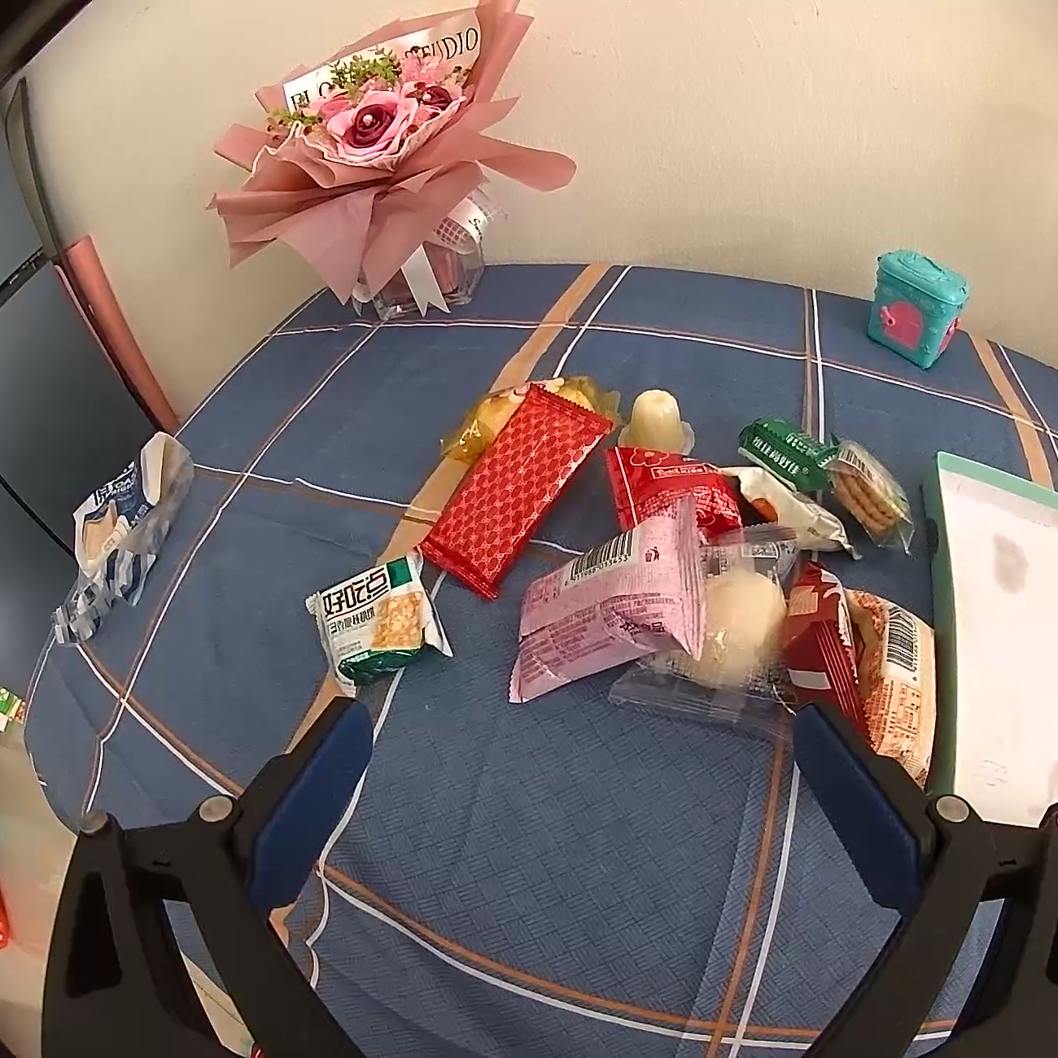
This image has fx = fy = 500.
Question: Would a gripper nudging the pale round bun straight to the image's vertical midline push it left or right?
Answer: Left.

Question: A sideways reach starts at the pale round bun and ends at the pink bouquet. Which image direction is that, right or left?
Answer: Left.

Question: When painting this scene from back to front, would the pale round bun be painted before the pink bouquet?
Answer: No.

Question: To make the pink packet at (607, 607) bump the pink bouquet by a sideways shove, should the shove go rightward or leftward, as the camera sees it?
Answer: Leftward.

Question: If this photo were flipped top-to-bottom, would the small green-and-white cracker packet at (375, 623) appear to the left or right of the pink packet at (607, 607)?
Answer: Left.

